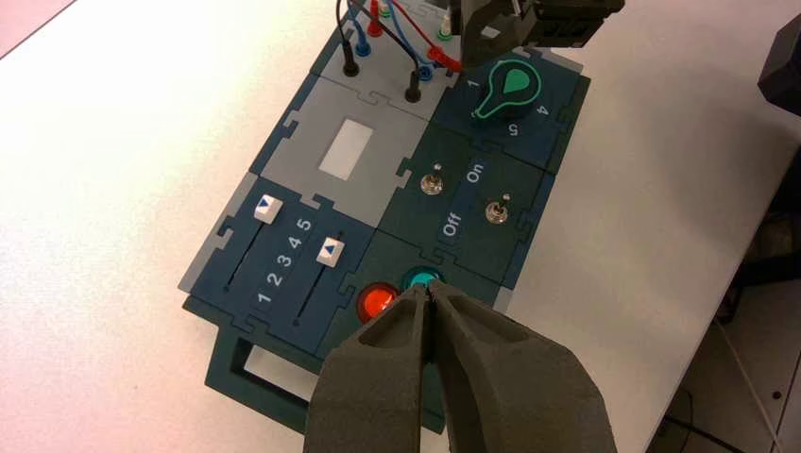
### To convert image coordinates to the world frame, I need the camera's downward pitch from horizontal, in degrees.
74 degrees.

